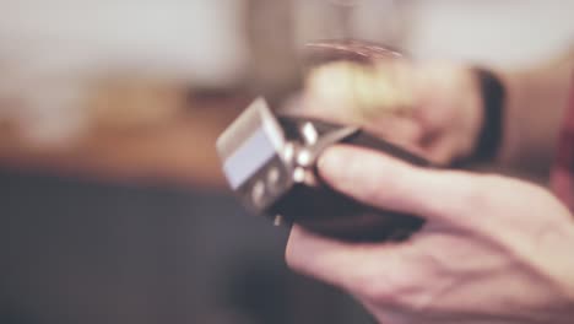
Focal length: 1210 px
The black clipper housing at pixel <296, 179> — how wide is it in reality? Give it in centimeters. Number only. 5.0
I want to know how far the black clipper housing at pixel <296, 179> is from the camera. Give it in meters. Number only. 0.517
